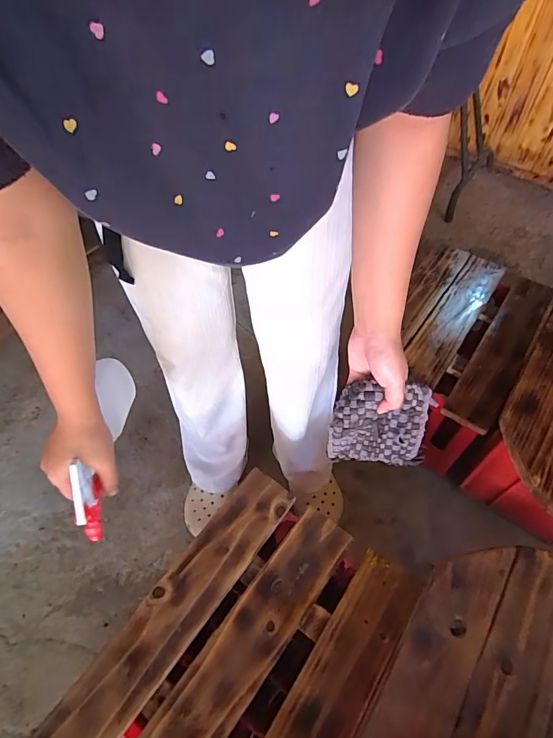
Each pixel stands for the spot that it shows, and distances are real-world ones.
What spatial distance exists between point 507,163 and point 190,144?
64.72 inches

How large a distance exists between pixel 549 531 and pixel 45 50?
3.313 ft

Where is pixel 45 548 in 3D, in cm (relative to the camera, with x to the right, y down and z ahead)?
(-48.8, 37.9, 86.3)

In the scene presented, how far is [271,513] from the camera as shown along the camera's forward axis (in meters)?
0.625

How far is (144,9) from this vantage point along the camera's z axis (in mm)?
195

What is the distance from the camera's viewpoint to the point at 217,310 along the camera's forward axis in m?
0.603

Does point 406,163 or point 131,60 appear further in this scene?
point 406,163

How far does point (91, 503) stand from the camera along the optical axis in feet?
1.502

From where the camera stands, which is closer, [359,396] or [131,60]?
[131,60]

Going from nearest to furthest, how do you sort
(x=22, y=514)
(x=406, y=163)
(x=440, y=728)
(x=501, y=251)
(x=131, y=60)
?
(x=131, y=60)
(x=406, y=163)
(x=440, y=728)
(x=22, y=514)
(x=501, y=251)

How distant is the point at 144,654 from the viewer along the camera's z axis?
526 mm

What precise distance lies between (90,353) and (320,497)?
0.594 meters

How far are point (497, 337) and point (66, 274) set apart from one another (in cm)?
77.3

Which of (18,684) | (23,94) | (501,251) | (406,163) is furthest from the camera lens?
(501,251)

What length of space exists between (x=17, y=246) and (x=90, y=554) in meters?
0.742

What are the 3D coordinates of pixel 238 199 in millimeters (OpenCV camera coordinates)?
(-26, -113, 280)

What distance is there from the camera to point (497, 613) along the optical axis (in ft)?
1.537

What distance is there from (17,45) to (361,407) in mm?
425

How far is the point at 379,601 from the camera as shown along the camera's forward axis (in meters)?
0.553

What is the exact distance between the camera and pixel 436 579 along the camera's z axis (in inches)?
19.36

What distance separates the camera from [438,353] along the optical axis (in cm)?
79.7

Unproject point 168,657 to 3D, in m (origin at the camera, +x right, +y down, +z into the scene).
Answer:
(-0.141, 0.378, 0.530)

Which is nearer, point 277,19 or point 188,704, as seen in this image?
point 277,19
